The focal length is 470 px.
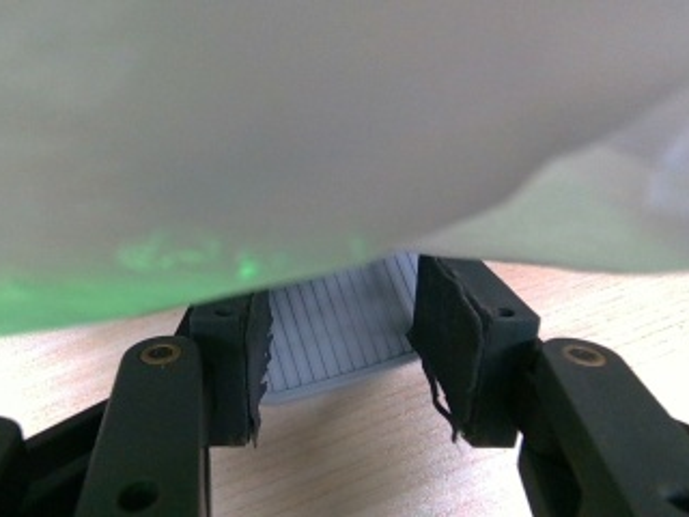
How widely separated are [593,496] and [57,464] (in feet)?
0.213

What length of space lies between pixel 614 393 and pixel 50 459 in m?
0.073

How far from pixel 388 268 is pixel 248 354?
54mm

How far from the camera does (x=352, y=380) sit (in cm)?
11.4

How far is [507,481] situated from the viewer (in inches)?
5.03

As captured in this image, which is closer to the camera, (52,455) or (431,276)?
(52,455)

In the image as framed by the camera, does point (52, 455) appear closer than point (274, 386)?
Yes

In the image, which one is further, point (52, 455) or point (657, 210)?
point (657, 210)

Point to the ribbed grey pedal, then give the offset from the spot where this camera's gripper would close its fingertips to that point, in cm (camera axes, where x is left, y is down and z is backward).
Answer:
[341, 328], offset (0.1, 0.9, 0.1)

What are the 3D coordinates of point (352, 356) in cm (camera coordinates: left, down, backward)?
(-0.2, 2.3, -11.2)

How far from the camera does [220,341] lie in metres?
0.074

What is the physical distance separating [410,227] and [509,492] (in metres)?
0.075

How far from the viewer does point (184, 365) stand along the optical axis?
6.5 centimetres

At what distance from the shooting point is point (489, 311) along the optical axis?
7.6 centimetres

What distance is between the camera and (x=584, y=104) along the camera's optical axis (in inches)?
4.87

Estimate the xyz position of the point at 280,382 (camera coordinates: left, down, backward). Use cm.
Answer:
(1.5, 2.9, -10.9)

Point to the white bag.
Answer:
[280,130]

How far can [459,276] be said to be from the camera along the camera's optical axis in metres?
0.088

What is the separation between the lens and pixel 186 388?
2.35 inches
